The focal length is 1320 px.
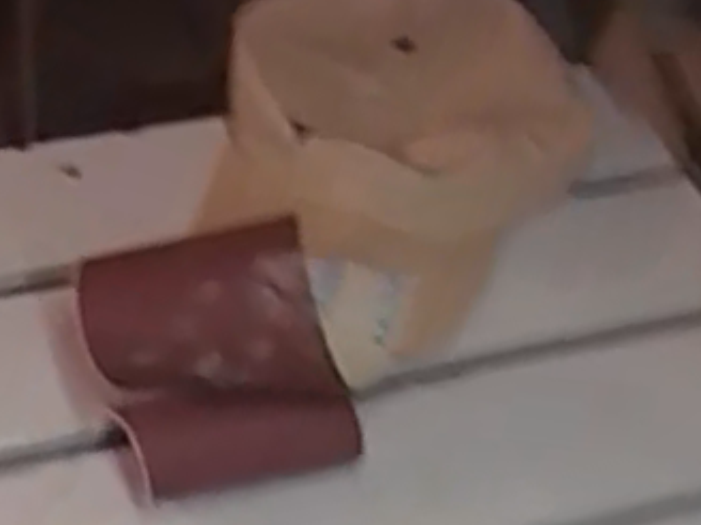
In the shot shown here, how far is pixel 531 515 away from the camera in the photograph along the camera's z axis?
0.620m

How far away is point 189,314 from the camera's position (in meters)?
0.541

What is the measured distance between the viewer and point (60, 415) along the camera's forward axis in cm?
60.7

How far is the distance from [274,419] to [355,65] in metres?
0.282

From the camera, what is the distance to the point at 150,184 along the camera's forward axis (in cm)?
70.8

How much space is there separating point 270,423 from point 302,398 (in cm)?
2.2

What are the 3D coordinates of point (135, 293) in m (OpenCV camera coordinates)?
(-0.090, 0.013, 0.550)

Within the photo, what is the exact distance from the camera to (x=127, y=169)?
70.5 centimetres

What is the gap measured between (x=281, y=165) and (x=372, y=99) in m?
0.099

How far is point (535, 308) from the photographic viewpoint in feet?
2.318

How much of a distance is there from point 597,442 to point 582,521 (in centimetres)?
4.7

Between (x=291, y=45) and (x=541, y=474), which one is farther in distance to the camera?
(x=291, y=45)

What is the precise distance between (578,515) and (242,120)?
10.53 inches

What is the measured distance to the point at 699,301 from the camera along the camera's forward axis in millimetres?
728

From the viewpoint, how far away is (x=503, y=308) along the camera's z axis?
0.705 metres

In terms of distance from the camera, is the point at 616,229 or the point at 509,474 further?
the point at 616,229

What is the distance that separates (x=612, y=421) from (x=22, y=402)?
29.0 centimetres

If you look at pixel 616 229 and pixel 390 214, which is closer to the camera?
pixel 390 214

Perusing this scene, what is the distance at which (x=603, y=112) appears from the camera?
778mm

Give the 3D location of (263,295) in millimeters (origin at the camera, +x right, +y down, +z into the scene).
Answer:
(-35, 14, 535)

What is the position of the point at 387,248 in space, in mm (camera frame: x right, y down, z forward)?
(18, -7, 684)
